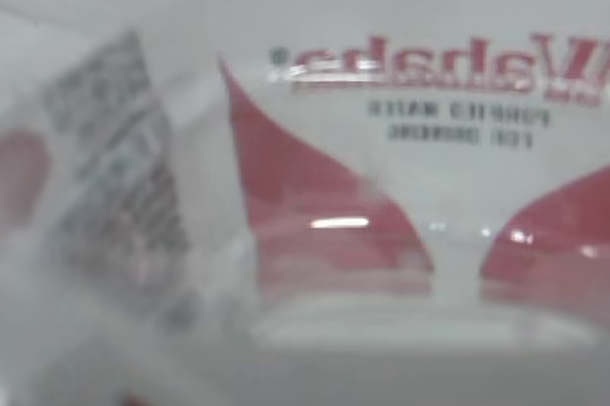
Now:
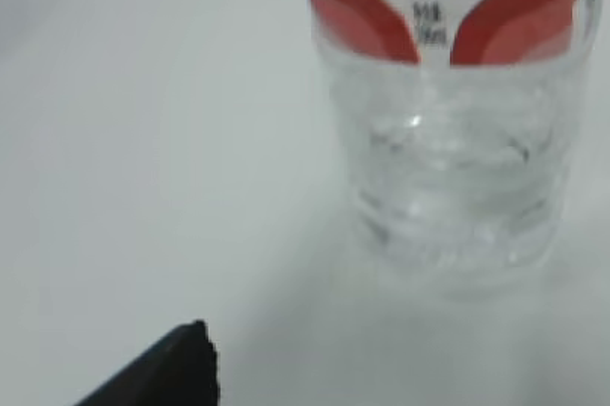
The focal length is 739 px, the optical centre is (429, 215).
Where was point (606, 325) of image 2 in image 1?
out of view
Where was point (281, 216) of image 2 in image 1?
out of view
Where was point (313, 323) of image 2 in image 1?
out of view
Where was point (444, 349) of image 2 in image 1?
out of view
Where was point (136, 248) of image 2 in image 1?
out of view
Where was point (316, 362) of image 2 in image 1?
out of view
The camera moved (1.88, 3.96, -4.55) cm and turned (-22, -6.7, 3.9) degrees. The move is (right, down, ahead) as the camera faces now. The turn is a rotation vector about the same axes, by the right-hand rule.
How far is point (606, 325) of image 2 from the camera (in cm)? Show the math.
Match in image 1: out of view, so can't triangulate
Estimated depth ≈ 23.8 cm
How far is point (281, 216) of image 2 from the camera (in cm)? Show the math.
Match in image 1: out of view, so can't triangulate
Estimated depth ≈ 26.2 cm
